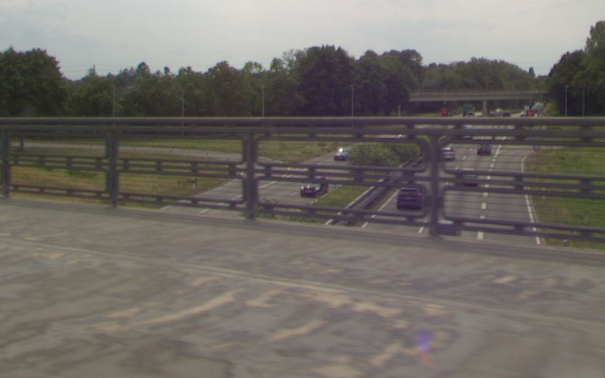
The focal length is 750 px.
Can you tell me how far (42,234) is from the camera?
7934 mm

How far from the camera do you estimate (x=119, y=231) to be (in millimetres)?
7938

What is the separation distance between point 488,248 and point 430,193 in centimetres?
3571

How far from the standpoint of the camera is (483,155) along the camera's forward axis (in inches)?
252

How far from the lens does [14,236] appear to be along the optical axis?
788 cm

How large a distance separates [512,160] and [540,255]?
35.3 metres

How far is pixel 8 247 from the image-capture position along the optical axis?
7.40 m

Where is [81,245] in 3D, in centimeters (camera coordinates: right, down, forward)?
(-201, 48, 730)

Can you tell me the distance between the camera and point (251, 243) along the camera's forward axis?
281 inches

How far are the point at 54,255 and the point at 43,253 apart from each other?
0.13 m

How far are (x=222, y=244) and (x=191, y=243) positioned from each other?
281mm

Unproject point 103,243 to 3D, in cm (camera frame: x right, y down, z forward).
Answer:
(-183, 47, 732)

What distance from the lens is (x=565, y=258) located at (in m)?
38.0

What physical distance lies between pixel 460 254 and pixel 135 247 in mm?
34113

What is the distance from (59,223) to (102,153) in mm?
1208

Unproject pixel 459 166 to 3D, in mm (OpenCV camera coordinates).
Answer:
(1392, -197, 6577)

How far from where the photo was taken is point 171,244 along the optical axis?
7.11 meters

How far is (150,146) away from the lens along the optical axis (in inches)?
355
